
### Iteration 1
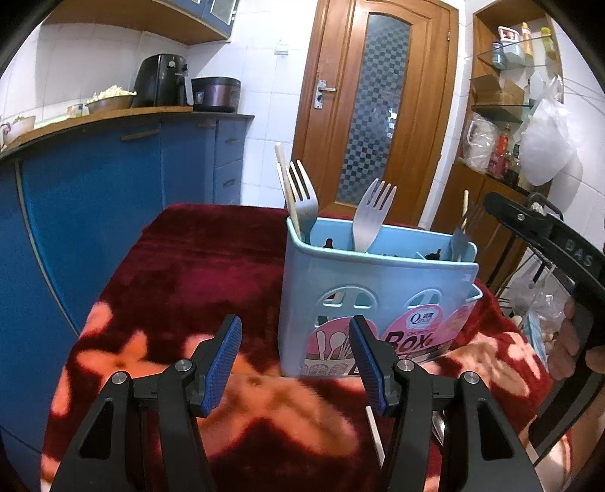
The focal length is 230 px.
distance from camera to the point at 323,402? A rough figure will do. around 15 centimetres
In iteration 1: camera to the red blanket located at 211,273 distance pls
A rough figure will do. around 26 centimetres

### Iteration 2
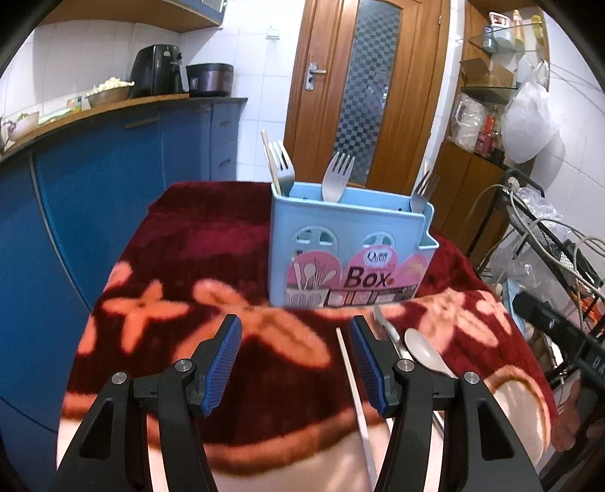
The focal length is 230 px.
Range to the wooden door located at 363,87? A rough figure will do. around 103 centimetres
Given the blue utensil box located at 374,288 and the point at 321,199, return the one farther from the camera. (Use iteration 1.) the point at 321,199
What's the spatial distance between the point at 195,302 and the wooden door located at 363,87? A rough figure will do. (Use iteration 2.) around 138 centimetres

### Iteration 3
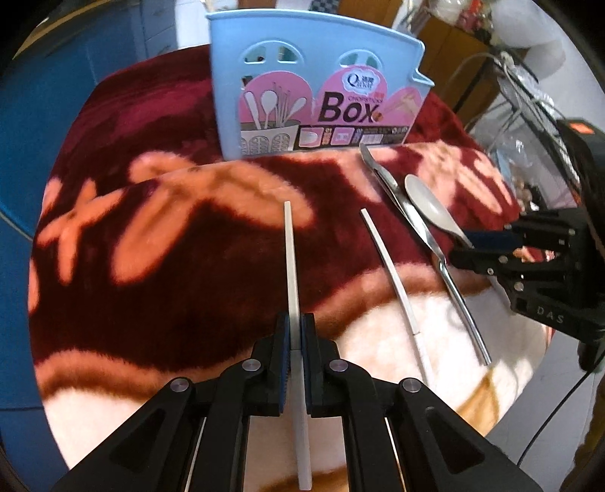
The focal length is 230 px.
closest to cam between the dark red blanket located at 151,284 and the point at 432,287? the dark red blanket located at 151,284
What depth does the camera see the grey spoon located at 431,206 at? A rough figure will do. around 16 centimetres
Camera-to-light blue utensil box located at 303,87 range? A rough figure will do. around 12 centimetres
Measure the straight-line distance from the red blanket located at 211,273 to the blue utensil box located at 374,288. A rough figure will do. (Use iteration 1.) around 19 centimetres
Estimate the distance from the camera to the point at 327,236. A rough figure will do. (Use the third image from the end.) around 18 centimetres
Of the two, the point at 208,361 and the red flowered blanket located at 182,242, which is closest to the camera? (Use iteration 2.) the point at 208,361
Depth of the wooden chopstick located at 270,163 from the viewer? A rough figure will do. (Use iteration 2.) around 21 centimetres
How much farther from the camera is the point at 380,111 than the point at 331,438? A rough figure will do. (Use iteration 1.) around 93 centimetres
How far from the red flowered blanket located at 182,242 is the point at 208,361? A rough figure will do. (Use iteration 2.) around 25 centimetres
